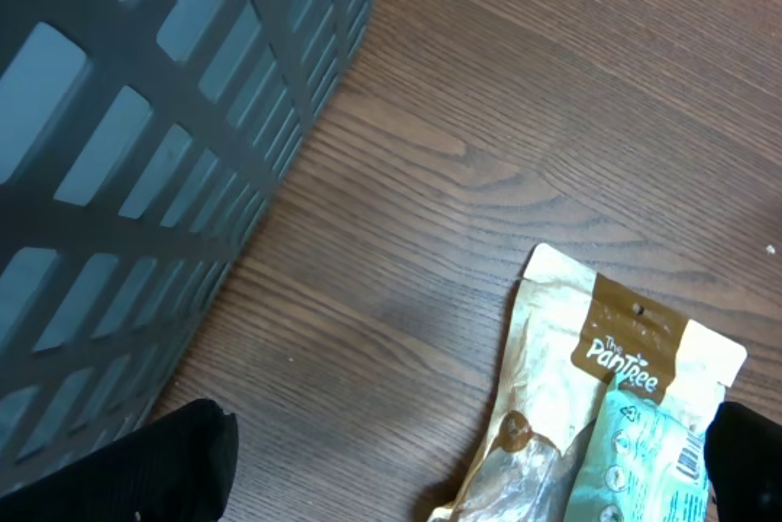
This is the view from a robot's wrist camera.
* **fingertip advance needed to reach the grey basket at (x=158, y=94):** 4.8 cm
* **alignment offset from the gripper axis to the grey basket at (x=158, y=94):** left by 7.1 cm; up by 5.9 cm
